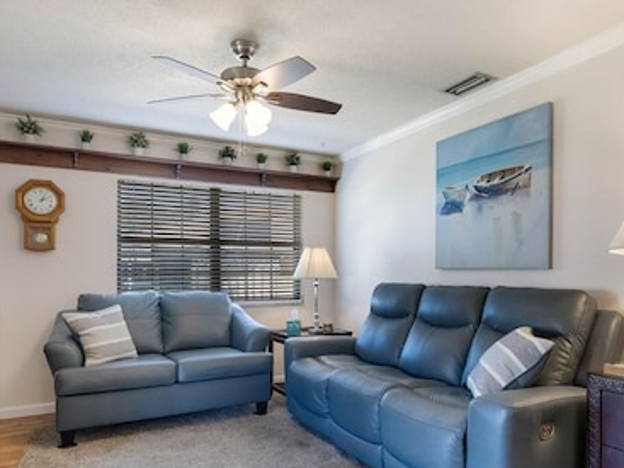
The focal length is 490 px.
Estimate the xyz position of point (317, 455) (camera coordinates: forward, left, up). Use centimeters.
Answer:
(295, -3, -138)

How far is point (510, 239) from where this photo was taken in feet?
10.3

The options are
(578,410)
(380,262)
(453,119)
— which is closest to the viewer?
(578,410)

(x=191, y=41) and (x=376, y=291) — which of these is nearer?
(x=191, y=41)

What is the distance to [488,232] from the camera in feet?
10.8

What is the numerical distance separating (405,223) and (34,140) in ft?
10.1

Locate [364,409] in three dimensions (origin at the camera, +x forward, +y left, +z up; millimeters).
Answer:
(2633, -294, -974)

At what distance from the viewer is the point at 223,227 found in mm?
4895

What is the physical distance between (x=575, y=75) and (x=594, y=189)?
67 cm

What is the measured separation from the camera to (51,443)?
128 inches

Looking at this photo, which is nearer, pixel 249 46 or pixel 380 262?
pixel 249 46

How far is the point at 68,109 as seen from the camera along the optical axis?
13.1 feet

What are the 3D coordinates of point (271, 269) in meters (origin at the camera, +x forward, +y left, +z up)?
(5.10, 0.41, -0.38)

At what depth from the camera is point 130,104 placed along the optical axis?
3852mm

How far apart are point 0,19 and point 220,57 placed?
1063mm

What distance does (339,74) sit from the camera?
10.5 ft

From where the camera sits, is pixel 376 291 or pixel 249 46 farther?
pixel 376 291

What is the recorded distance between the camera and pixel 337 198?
534 cm

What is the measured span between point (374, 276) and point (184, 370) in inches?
75.9

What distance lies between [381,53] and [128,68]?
1534 mm

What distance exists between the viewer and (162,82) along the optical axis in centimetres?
338

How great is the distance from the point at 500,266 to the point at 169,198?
301 centimetres

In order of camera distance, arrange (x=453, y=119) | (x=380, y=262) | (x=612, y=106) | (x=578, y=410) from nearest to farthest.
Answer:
1. (x=578, y=410)
2. (x=612, y=106)
3. (x=453, y=119)
4. (x=380, y=262)
